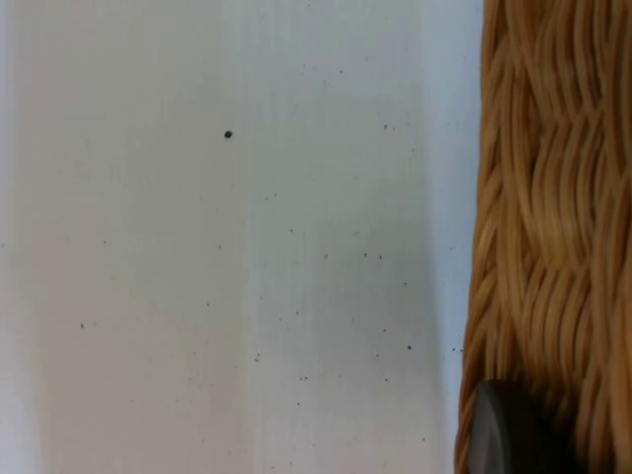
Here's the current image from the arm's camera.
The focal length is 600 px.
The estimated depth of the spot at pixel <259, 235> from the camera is 7.9 inches.
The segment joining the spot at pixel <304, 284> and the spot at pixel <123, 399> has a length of 2.7 inches.
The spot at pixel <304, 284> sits 8.2 inches from the camera.
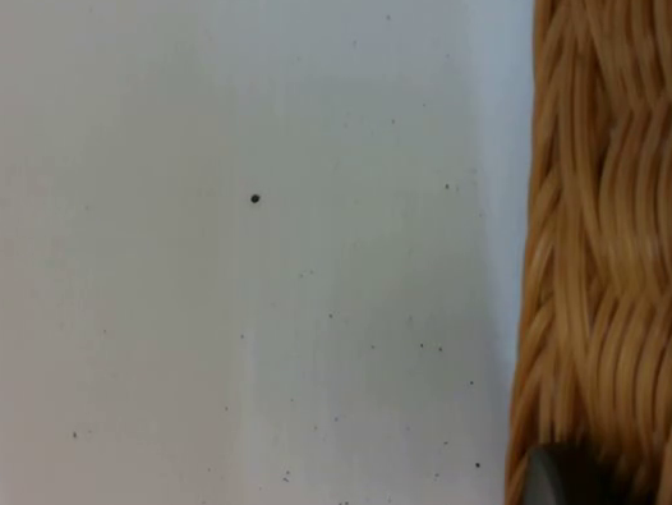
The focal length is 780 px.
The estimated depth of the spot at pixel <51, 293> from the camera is 7.1 inches.
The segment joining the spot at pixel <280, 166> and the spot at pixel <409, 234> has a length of 1.7 inches.
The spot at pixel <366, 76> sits 8.9 inches from the camera.
